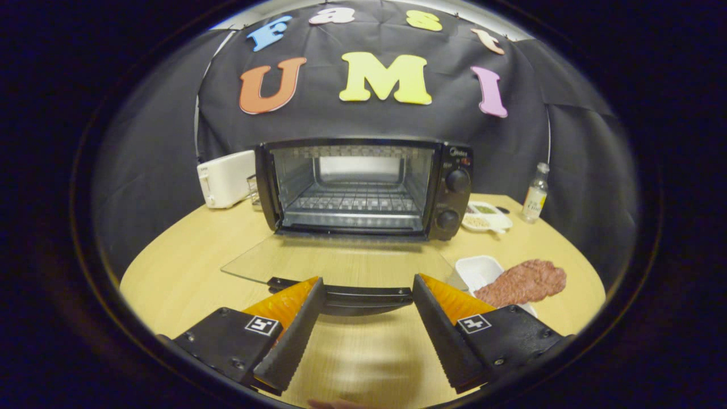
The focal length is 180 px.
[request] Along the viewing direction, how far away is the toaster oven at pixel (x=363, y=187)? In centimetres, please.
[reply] 47.1 cm
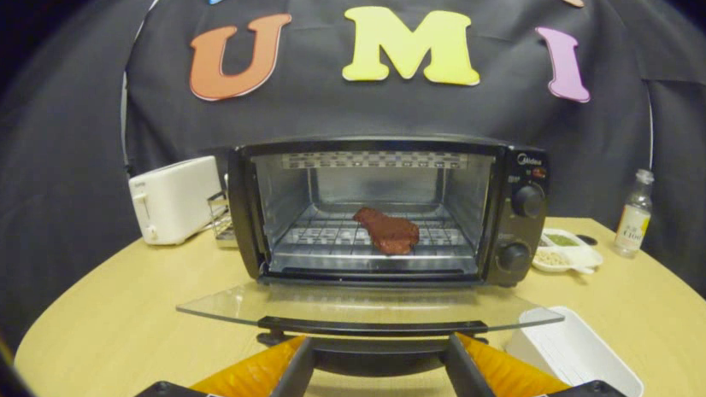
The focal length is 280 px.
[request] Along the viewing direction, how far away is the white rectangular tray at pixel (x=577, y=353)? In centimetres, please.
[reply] 15.0 cm
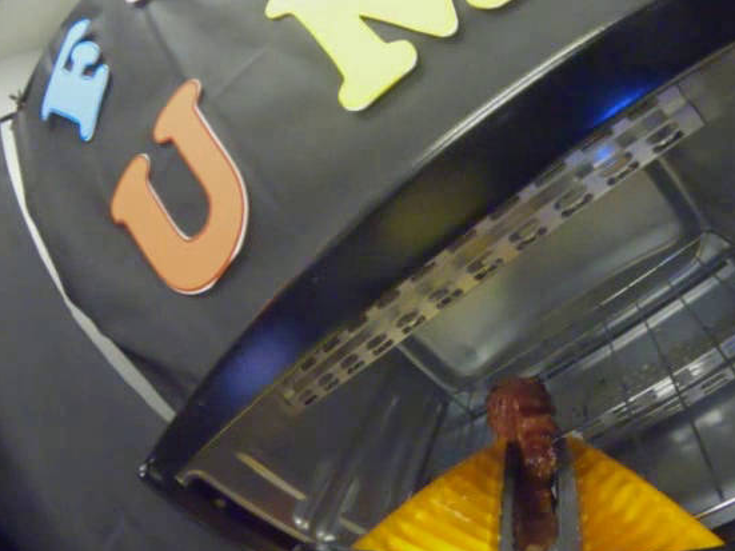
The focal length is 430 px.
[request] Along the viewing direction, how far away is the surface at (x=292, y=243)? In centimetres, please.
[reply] 56.8 cm
